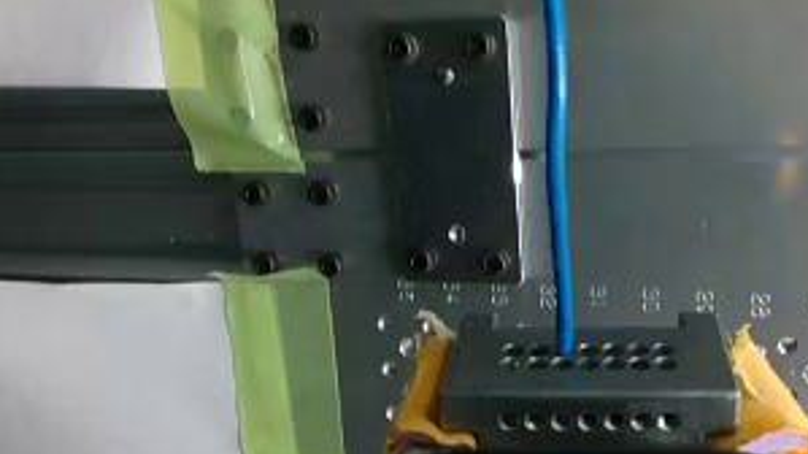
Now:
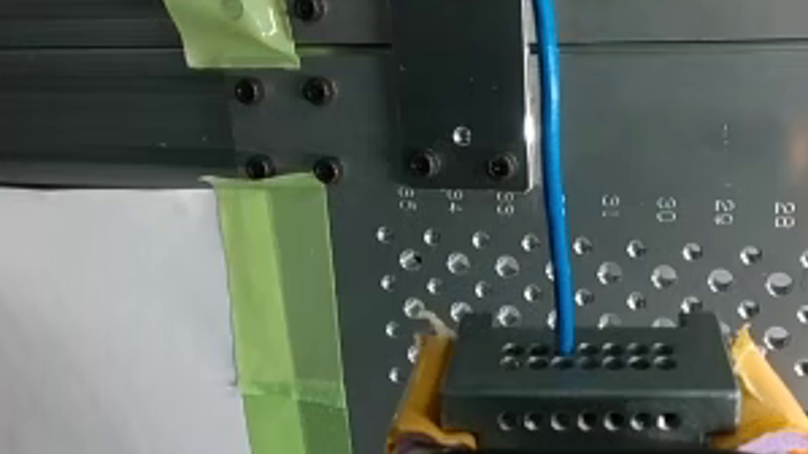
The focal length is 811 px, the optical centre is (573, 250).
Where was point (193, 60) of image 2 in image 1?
[201, 165]
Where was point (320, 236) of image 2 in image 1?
[323, 326]
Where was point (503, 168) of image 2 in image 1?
[497, 264]
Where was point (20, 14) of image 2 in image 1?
[33, 120]
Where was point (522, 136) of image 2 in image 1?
[515, 235]
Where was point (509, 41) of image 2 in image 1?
[500, 148]
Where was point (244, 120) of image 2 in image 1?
[251, 219]
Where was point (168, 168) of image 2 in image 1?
[177, 263]
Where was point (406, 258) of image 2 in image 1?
[405, 345]
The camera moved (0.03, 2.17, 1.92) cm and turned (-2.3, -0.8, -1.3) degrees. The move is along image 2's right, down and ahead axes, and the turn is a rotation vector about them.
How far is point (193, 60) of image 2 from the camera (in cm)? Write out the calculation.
Same point in image 1: (201, 165)
Lens distortion: small
With the camera's turn undone = (201, 165) rotated by (2.3, 0.8, 1.3) degrees = (215, 124)
Shift in y = 124 - 60 = 64 px
Pixels from centre = 124 - 250 = -126 px
Depth = (focal length * move down - pixels from centre * move ahead) / shift = (811 * 2.17 - (-126) * 1.92) / 64 = (1759.87 - (-241.92)) / 64 = 2001.79 / 64 = 31.3 cm
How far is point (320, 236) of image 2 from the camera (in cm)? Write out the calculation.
Same point in image 1: (323, 326)
Lens distortion: small
With the camera's turn undone = (323, 326) rotated by (2.3, 0.8, 1.3) degrees = (335, 288)
Shift in y = 288 - 236 = 52 px
Pixels from centre = 288 - 250 = 38 px
Depth = (focal length * move down - pixels from centre * move ahead) / shift = (811 * 2.17 - 38 * 1.92) / 52 = (1759.87 - 72.96) / 52 = 1686.91 / 52 = 32.4 cm
